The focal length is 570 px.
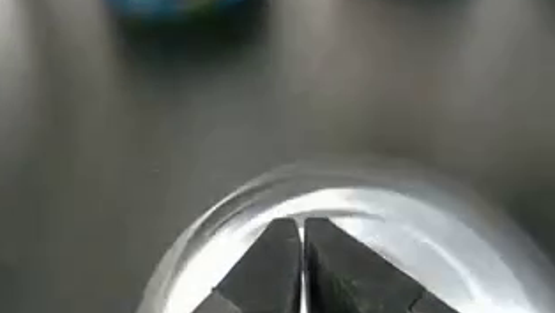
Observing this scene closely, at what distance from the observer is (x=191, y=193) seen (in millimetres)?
179

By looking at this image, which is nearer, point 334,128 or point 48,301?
point 48,301

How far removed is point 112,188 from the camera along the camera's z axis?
0.181m

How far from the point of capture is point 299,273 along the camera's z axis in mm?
82

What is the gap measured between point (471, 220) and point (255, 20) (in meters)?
0.114

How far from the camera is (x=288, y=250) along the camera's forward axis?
0.090 m

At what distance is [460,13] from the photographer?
230 mm

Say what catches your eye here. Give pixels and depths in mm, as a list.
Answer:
- silver-lidded tin (455, 243): 162 mm

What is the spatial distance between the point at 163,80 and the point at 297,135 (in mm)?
56

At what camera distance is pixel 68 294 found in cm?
15.9

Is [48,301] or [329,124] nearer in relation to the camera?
[48,301]

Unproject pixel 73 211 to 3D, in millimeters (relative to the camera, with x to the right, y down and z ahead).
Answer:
(-64, 17, 175)

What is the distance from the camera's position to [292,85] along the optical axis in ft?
0.678

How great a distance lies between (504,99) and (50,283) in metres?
0.159

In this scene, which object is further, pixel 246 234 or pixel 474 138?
pixel 474 138

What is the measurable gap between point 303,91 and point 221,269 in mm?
74

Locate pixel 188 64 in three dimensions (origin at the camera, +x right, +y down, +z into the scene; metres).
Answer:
(-0.034, -0.035, 0.214)

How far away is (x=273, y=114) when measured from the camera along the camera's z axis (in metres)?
0.199
